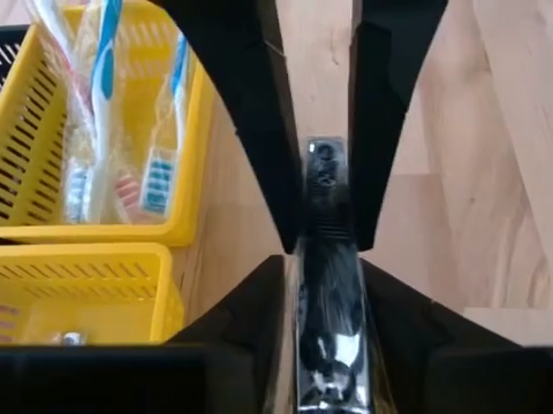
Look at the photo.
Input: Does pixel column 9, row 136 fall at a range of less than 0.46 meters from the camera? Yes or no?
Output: Yes
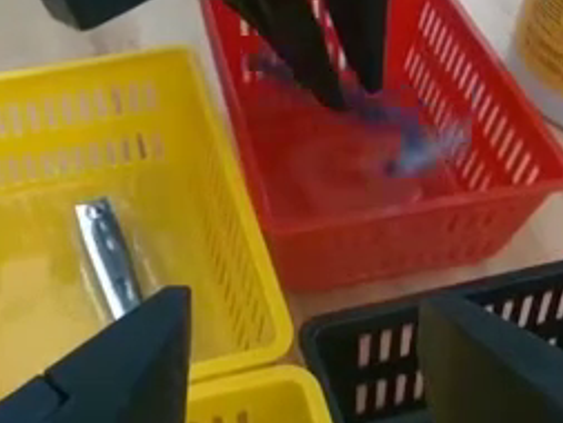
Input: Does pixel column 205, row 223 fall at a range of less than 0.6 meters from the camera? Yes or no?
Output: Yes
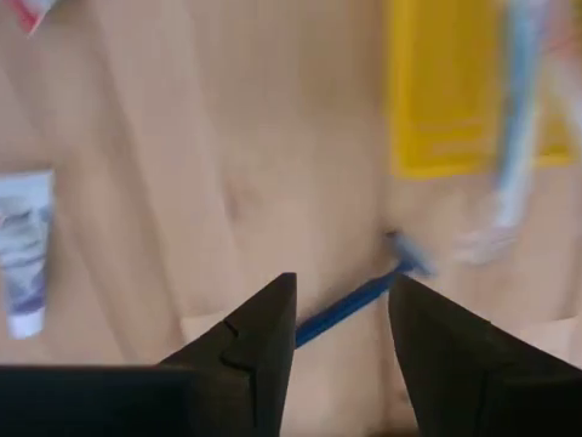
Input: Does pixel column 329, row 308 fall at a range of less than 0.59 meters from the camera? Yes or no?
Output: Yes
